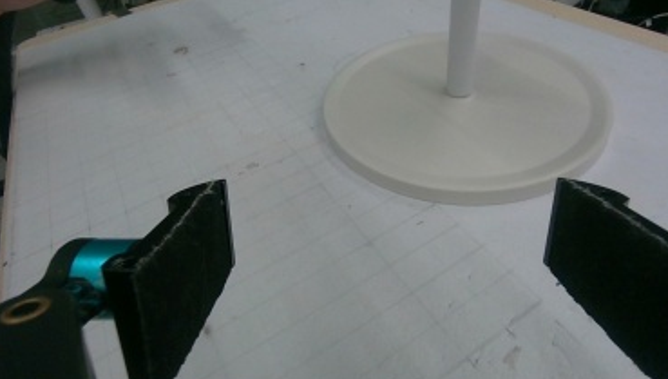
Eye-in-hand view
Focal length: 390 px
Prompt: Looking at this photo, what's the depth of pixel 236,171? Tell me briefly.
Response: Pixel 236,171 is at a depth of 0.283 meters.

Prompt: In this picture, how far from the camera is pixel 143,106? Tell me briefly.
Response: The range from the camera to pixel 143,106 is 0.369 meters.

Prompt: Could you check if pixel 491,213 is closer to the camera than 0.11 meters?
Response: No.

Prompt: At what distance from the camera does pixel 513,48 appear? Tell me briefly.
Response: Pixel 513,48 sits 0.327 meters from the camera.

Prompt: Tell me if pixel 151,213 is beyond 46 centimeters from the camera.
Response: No.

